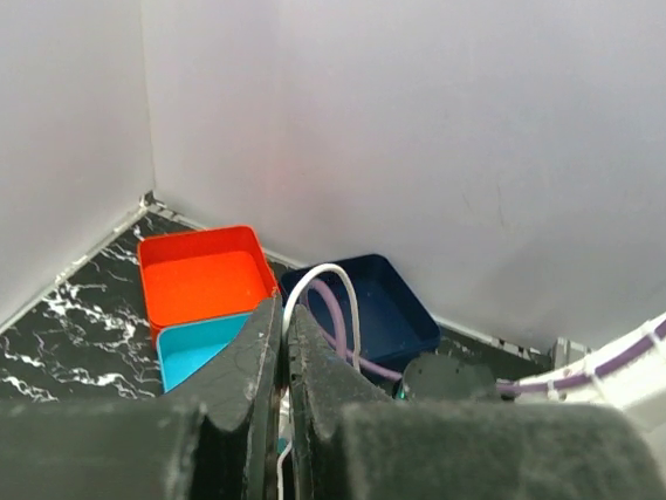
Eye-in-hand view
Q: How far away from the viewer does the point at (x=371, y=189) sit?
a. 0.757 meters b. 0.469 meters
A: a
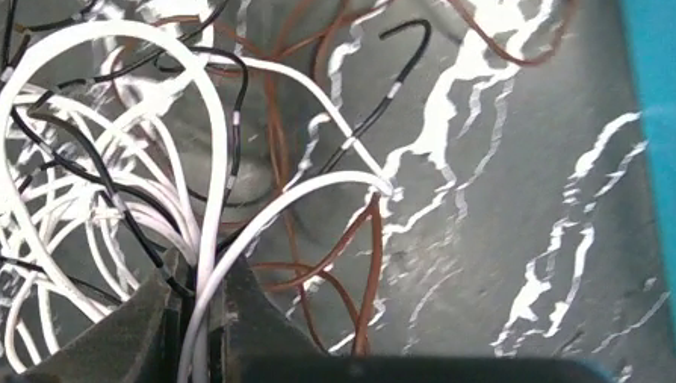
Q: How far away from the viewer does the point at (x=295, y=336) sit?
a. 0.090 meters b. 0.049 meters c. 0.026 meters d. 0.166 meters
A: a
